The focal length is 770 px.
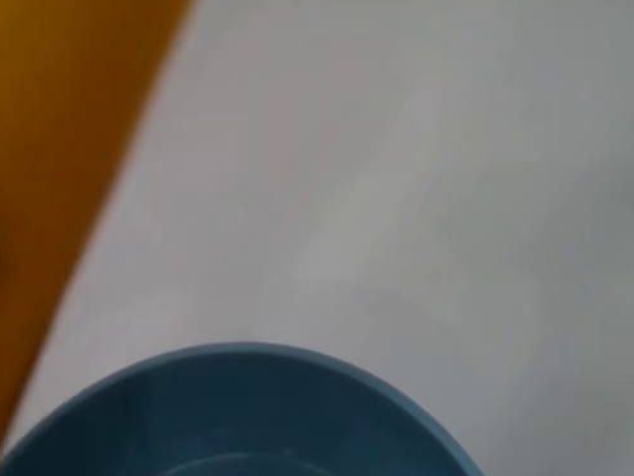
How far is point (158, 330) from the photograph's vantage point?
441 mm

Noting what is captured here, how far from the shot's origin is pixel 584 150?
15.59 inches

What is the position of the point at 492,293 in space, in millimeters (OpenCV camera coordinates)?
(84, 27, 367)

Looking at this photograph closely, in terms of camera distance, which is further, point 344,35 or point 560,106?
point 344,35

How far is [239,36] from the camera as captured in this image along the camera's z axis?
599 mm

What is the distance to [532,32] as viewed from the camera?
1.537 feet

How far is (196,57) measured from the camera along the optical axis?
1.989ft

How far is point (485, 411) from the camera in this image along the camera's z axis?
1.088 ft

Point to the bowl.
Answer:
(241, 449)

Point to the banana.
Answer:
[63,145]

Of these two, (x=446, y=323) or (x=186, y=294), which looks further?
(x=186, y=294)

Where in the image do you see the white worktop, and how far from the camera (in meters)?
[495,206], 0.398 meters

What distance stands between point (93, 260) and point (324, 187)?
6.31 inches

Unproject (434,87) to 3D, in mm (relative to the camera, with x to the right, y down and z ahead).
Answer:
(73, -93, 473)

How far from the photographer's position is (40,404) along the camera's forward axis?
443mm

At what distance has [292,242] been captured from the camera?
441 mm

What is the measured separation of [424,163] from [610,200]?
107 mm

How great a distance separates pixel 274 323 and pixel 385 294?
62 mm

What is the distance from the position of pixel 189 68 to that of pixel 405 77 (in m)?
0.193

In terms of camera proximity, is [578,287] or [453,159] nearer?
[578,287]
